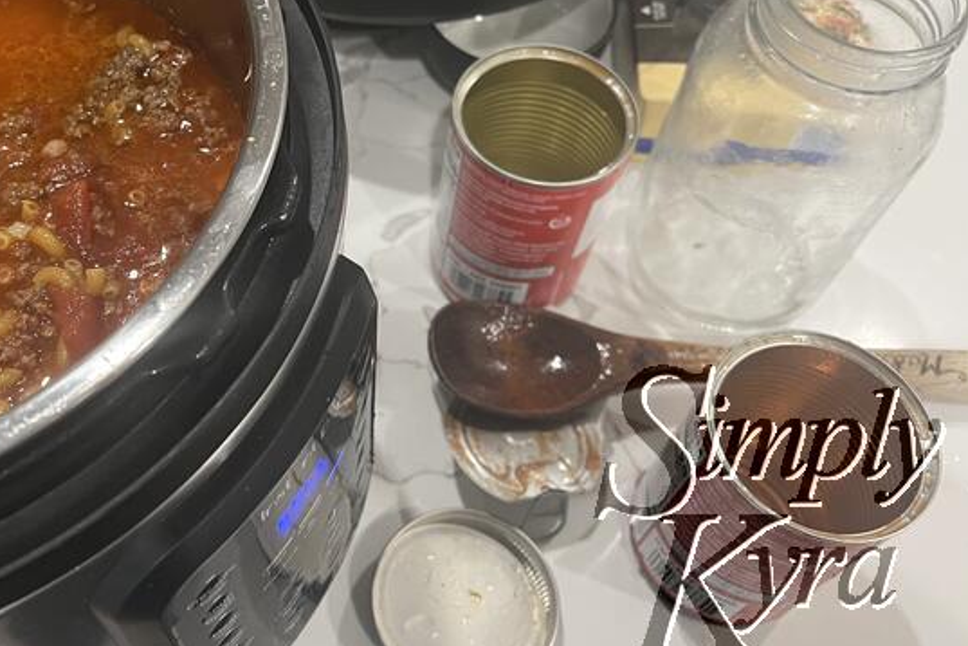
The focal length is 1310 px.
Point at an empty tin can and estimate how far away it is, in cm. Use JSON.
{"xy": [529, 174], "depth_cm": 54.1}
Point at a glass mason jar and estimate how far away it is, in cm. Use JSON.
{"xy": [797, 125], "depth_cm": 49.6}
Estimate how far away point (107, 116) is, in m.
0.487
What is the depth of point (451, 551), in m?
0.485
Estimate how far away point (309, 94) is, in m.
0.406
